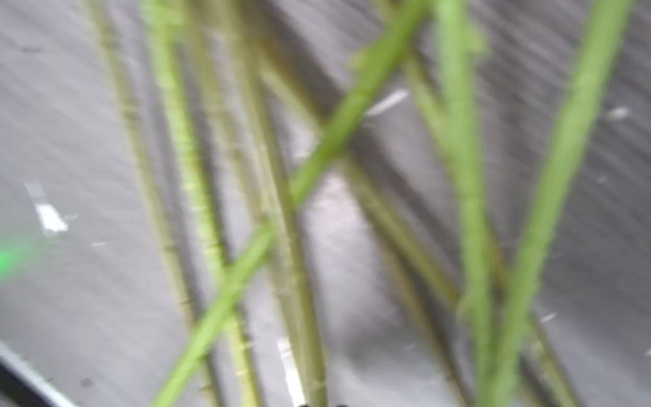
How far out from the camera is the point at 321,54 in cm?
7.9

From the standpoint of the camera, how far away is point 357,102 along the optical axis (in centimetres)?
7.6

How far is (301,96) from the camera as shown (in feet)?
0.267

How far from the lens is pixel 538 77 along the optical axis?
0.068 metres

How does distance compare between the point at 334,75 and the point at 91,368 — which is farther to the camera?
the point at 91,368

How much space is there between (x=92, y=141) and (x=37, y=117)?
0.022 meters

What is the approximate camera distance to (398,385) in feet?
0.340

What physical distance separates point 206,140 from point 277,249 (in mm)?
34

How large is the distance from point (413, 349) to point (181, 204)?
79mm

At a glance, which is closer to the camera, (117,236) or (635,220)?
(635,220)

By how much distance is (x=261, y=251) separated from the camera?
9.6 cm

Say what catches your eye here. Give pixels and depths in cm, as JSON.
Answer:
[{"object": "table", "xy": [7, 65], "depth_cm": 11.2}]

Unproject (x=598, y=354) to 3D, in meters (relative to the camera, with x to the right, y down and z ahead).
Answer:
(0.064, 0.033, 0.081)

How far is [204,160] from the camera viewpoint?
9.8 centimetres

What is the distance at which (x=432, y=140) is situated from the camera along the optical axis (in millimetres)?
77

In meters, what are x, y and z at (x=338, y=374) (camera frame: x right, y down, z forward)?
(0.004, 0.051, 0.110)

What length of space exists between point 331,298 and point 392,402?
0.038 meters

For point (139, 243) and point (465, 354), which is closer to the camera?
point (465, 354)
